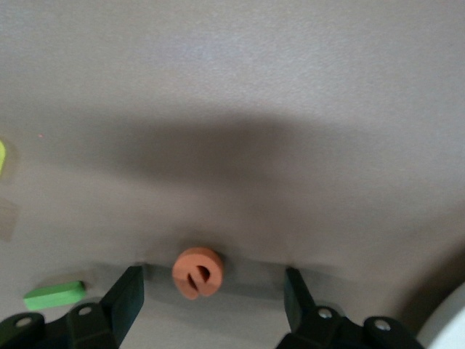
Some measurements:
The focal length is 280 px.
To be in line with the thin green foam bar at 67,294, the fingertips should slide 0.079 meters to the left.
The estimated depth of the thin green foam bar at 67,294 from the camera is 0.149 meters.
